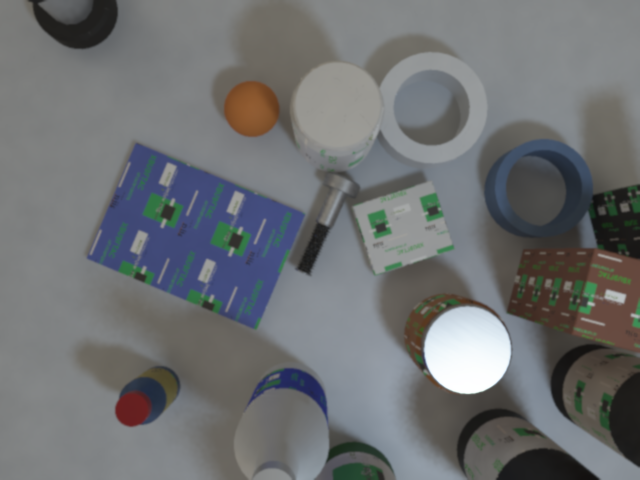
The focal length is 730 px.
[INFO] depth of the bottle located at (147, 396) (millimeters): 666
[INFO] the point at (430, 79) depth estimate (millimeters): 767
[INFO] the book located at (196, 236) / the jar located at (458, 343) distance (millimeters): 292
